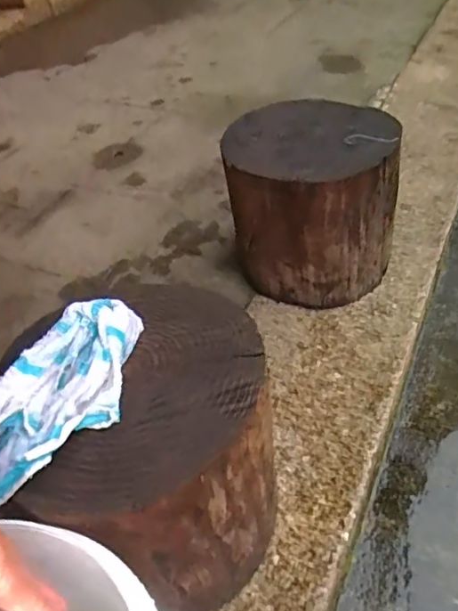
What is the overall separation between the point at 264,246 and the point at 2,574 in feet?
2.002

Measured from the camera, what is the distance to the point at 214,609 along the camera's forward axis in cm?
55.2

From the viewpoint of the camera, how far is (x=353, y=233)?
779 millimetres

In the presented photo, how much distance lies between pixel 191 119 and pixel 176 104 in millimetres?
99

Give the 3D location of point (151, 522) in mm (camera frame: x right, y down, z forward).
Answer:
(-59, 167, 398)

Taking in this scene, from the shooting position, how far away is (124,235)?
3.676 feet

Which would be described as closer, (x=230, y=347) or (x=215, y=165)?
(x=230, y=347)

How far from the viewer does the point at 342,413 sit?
2.354 feet

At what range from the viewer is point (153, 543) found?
420 millimetres

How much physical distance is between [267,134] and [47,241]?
546mm

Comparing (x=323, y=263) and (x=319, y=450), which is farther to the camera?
(x=323, y=263)

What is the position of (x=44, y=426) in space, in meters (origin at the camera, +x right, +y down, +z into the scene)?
(-0.144, 0.095, 0.412)

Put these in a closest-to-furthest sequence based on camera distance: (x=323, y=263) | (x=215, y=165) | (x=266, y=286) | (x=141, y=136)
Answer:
(x=323, y=263) → (x=266, y=286) → (x=215, y=165) → (x=141, y=136)

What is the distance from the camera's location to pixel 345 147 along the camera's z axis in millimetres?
780

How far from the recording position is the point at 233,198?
31.69 inches

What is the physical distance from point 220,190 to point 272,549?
0.866 m

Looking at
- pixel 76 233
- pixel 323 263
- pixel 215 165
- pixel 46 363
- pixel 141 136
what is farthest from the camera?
pixel 141 136

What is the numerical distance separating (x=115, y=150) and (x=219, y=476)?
1191 mm

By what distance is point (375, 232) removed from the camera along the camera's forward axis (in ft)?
2.699

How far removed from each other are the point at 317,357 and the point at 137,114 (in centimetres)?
118.3

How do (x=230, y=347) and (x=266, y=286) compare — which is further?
(x=266, y=286)

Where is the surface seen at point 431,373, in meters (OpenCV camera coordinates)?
(0.348, 0.117, 0.872)

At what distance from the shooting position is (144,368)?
493mm
